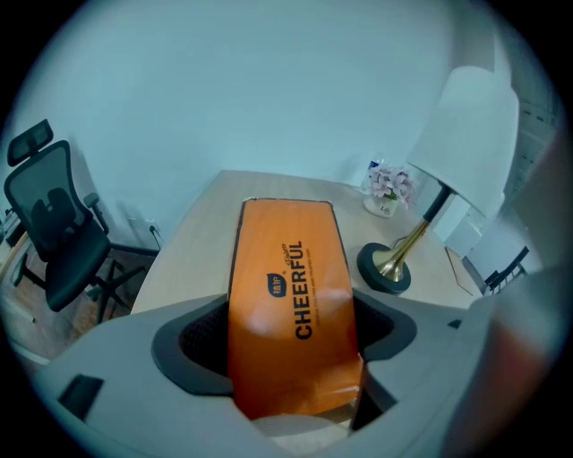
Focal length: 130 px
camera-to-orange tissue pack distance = 8.2 cm.
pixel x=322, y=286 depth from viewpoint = 8.8 cm.
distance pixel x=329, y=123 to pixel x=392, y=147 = 37.7 cm.
